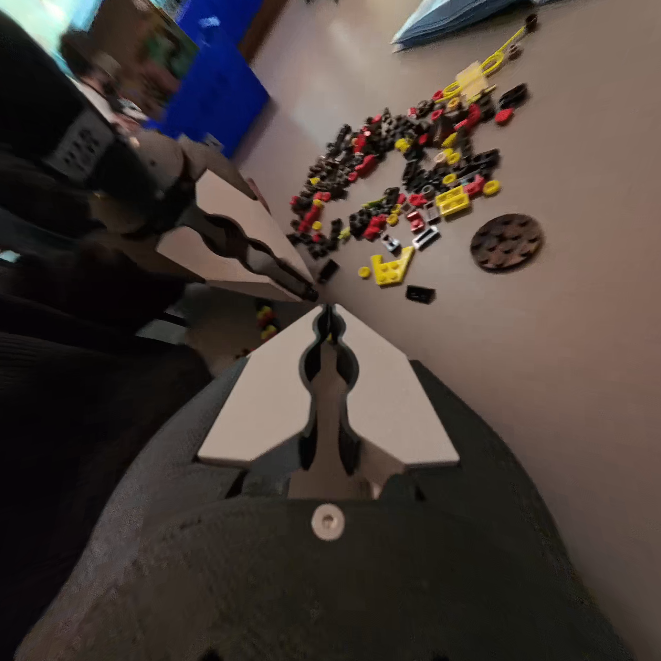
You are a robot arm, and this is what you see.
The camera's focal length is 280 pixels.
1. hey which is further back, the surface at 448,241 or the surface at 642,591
The surface at 448,241
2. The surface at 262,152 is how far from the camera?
40.6 centimetres
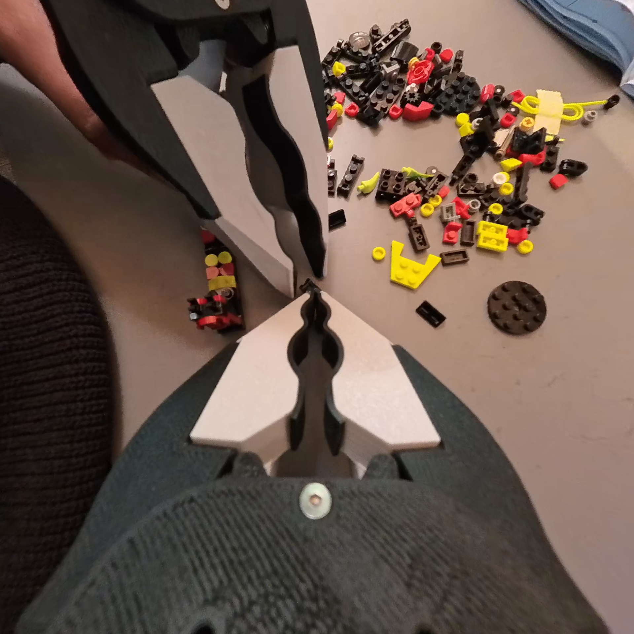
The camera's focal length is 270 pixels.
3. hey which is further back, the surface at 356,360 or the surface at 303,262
The surface at 303,262
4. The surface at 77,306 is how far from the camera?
14.8 centimetres
